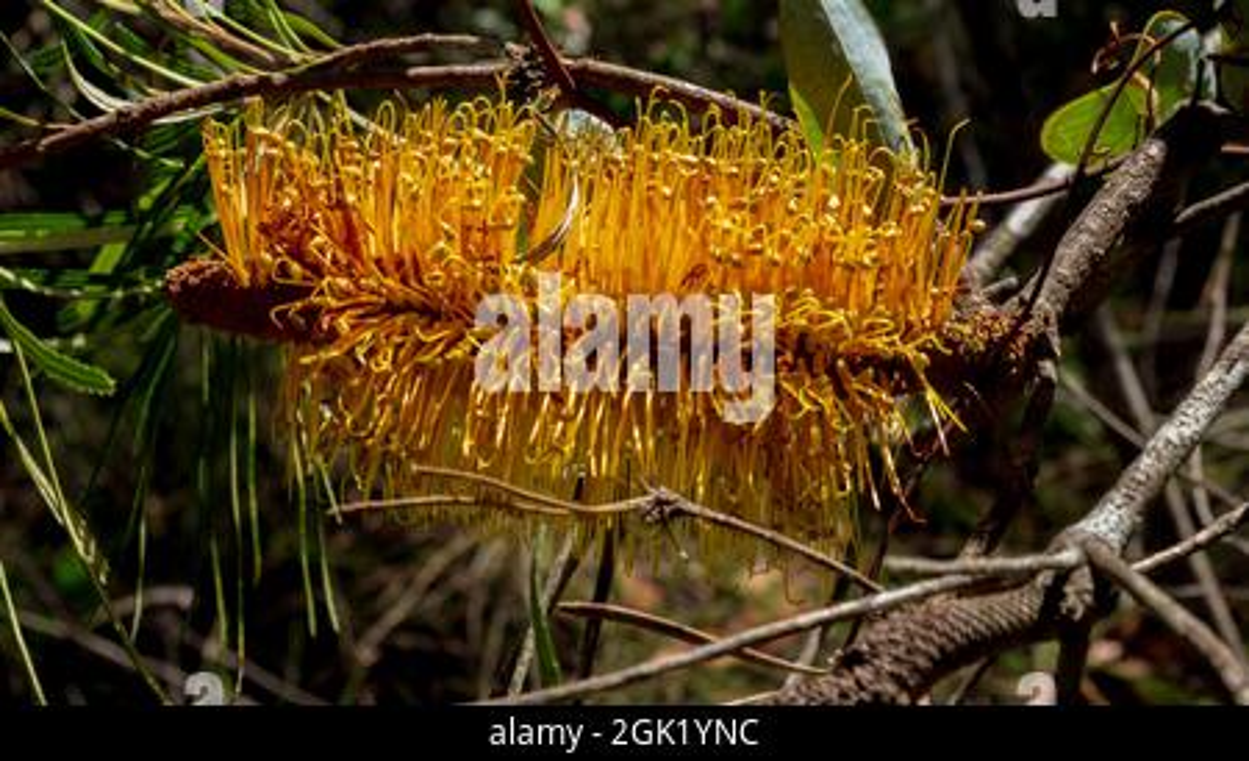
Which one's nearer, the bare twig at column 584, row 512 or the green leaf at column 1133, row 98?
The bare twig
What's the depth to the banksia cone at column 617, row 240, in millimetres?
About 560 mm
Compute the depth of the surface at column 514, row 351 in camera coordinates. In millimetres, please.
About 567 mm
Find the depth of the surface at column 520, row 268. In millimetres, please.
About 560 mm
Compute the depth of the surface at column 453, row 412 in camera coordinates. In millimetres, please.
About 588 mm
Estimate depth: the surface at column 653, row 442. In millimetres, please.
About 571 mm
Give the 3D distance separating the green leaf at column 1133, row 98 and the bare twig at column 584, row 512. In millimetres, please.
About 178 mm
